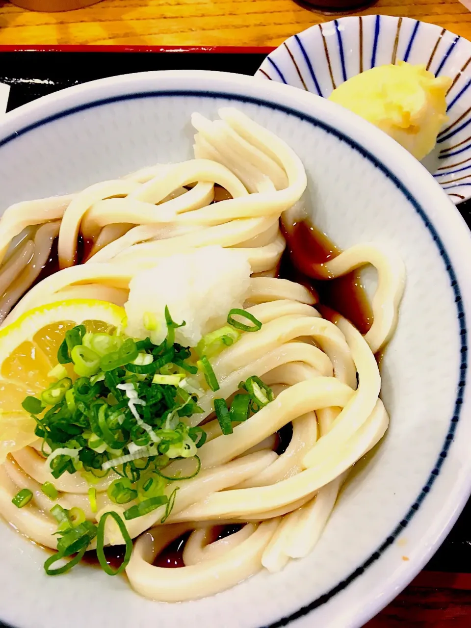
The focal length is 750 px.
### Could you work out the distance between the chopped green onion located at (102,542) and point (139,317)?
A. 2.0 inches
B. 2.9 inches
B

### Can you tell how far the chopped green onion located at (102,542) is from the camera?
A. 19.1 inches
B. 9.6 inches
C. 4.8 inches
B

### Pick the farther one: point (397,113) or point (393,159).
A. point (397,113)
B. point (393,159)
A

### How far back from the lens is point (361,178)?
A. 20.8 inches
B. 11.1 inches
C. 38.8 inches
B

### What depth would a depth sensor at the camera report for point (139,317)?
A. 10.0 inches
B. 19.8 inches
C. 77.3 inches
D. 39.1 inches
A

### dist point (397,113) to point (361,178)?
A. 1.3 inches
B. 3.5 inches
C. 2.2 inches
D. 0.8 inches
B

